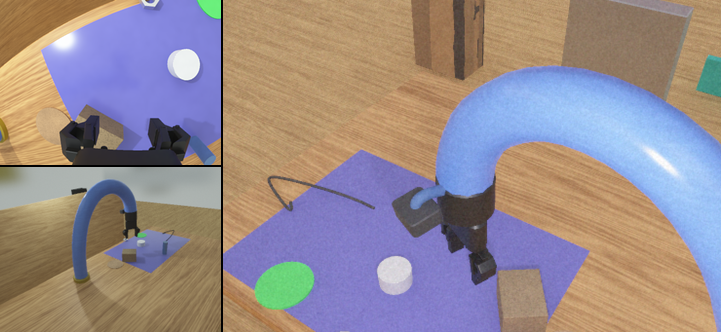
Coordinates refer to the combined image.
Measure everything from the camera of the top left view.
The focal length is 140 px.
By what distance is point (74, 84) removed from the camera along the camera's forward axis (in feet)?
0.860

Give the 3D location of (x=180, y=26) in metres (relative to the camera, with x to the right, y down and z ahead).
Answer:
(0.138, -0.112, 0.229)

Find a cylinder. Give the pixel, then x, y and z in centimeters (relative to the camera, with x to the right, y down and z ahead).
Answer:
(183,64), at (12.7, -3.2, 21.1)

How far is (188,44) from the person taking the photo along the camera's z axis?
0.766 ft

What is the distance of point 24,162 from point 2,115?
165 millimetres

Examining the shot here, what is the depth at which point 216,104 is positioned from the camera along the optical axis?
24.9 cm

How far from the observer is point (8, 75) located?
27.2 cm

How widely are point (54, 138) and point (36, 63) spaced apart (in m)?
0.178

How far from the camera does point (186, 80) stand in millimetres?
246

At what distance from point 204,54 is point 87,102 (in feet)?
0.867

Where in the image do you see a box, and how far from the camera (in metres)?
(107, 128), 0.219 metres

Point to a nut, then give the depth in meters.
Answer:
[148,5], 0.212 meters

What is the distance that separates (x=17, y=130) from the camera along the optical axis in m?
0.297

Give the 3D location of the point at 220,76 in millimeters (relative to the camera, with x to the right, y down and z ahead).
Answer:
(248, -13, 238)

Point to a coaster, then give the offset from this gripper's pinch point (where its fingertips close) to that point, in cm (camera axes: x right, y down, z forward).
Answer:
[51, 123], offset (-14.8, 4.5, 13.1)

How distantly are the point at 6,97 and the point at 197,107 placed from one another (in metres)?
0.465

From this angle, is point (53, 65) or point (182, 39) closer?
point (182, 39)

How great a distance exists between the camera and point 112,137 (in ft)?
0.700

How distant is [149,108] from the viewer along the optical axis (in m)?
0.260
